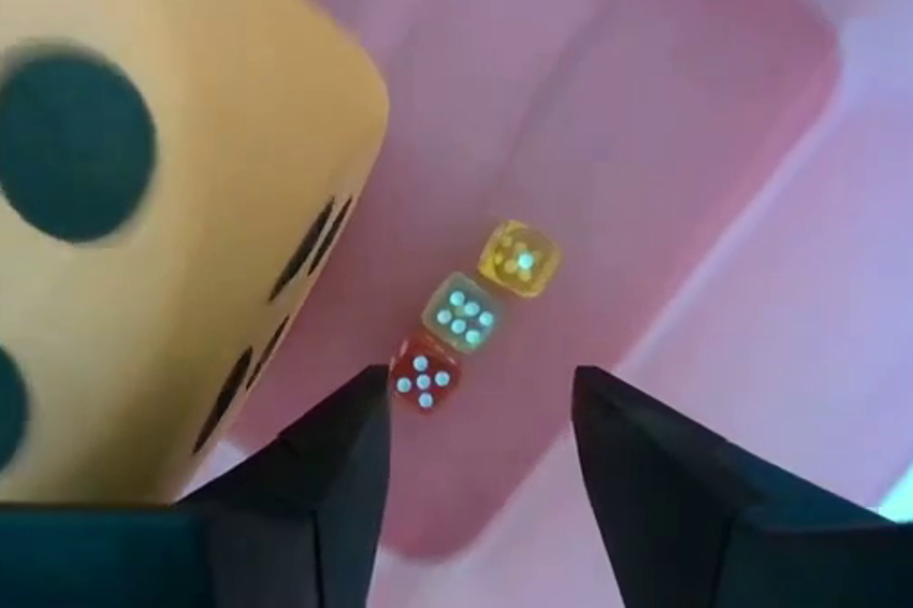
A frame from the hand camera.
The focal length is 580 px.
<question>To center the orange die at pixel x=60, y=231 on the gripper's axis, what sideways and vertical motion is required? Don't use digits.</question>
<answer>left: two inches, then up: two inches</answer>
